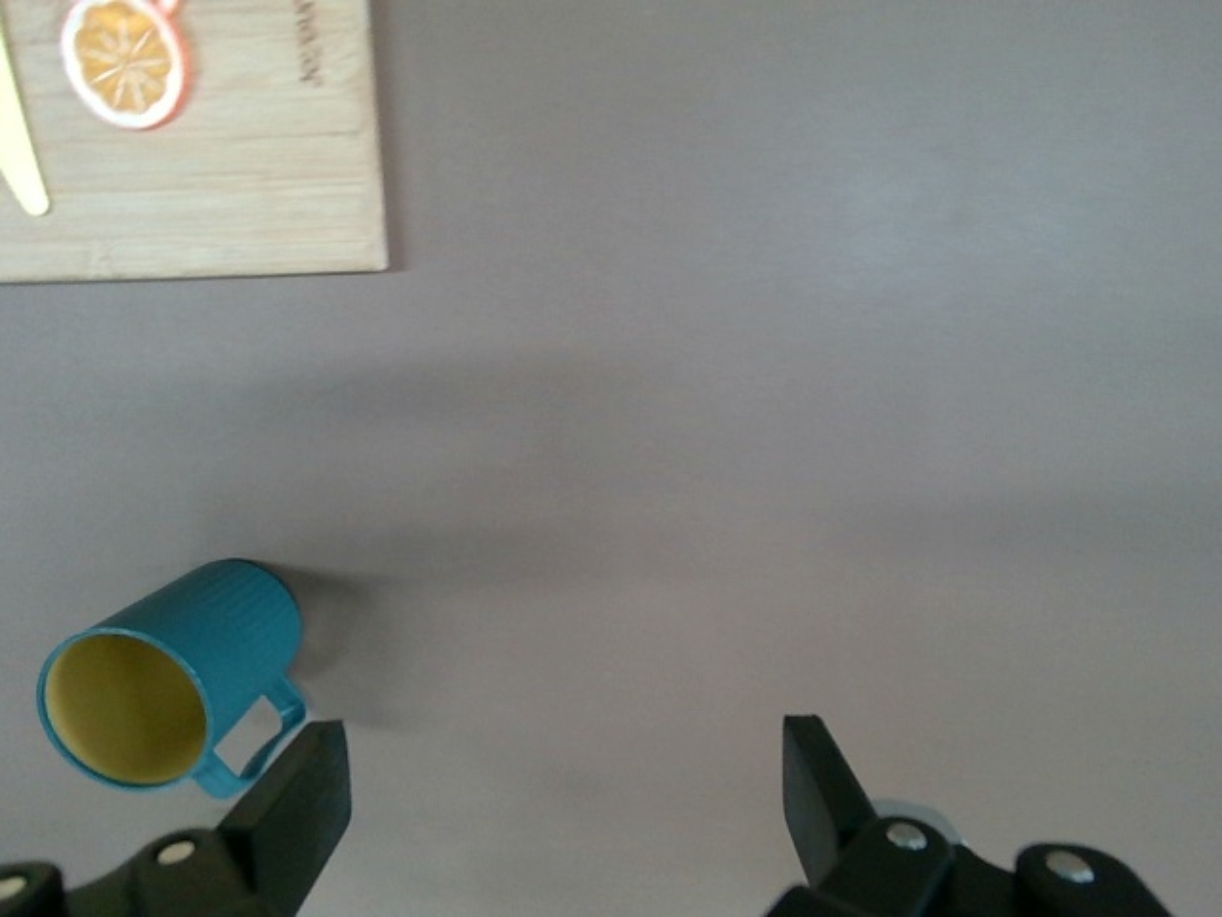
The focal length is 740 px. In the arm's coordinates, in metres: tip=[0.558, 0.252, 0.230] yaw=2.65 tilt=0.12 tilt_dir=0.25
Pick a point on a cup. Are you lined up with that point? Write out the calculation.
Cup: pixel (142, 692)
Spot straight below the gripper: (629, 488)
Offset right in the picture ≈ -0.244 m
Offset up in the picture ≈ -0.093 m
Picture right, in the arm's axes = (cos(yaw), sin(yaw)) = (cos(2.65), sin(2.65)) = (-0.882, 0.472)
Picture up, in the arm's axes = (-sin(yaw), cos(yaw)) = (-0.472, -0.882)
Move = offset right × picture right + offset up × picture up = -0.244 × (-0.882, 0.472) + (-0.093) × (-0.472, -0.882) = (0.259, -0.033) m
New position = tip + move = (0.558, 0.252) + (0.259, -0.033) = (0.817, 0.219) m
Distance to move = √(0.259² + (-0.033)²) = 0.261 m
Lined up (within 0.02 m)? 0.261 ≥ 0.02, so no
